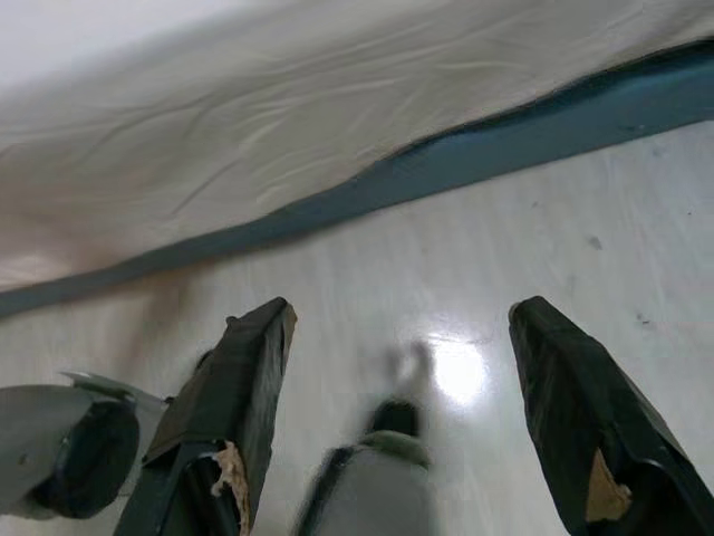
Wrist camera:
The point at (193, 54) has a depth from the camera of 28.7 centimeters.
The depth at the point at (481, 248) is 64.5 centimeters.
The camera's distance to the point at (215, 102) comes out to 32.6 centimeters.
